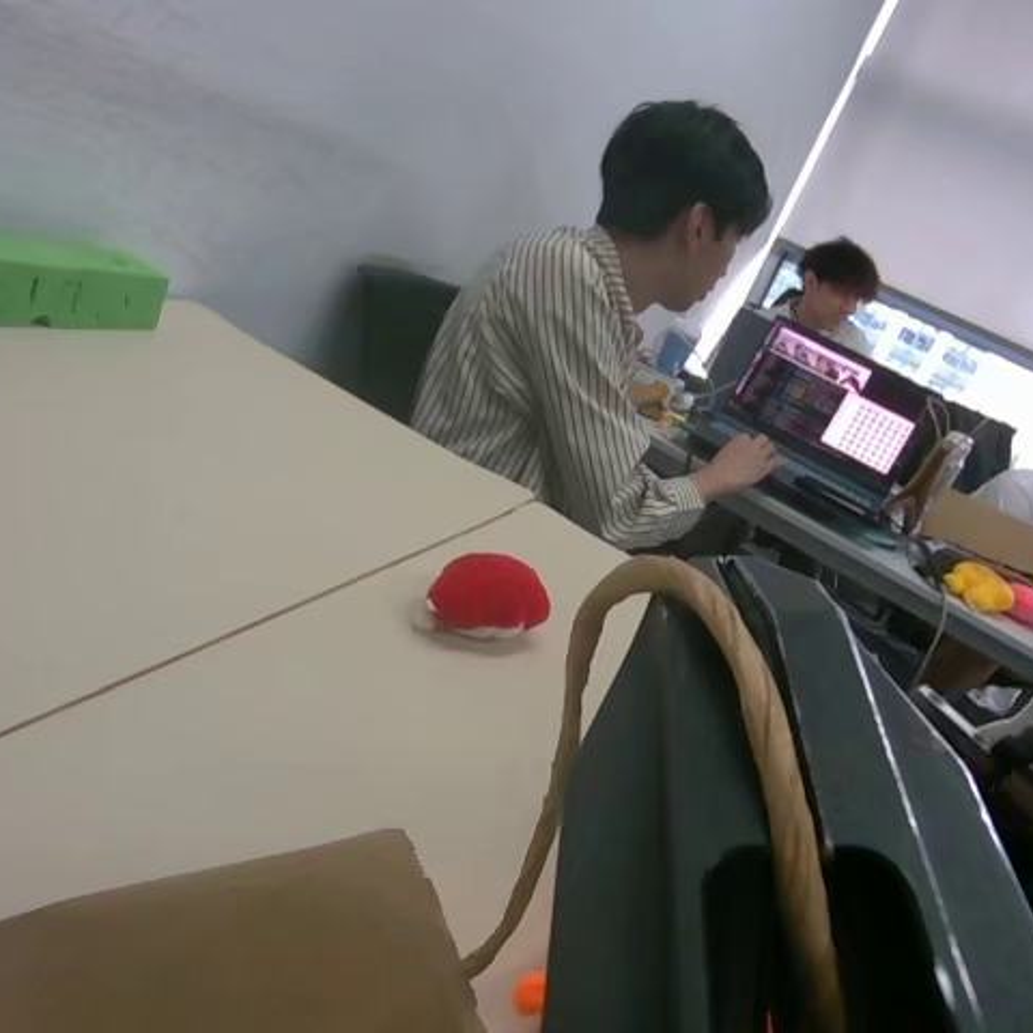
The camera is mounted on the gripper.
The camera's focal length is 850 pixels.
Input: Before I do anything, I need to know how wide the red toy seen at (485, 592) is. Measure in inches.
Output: 2.0
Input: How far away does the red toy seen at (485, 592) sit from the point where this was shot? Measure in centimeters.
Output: 49.4
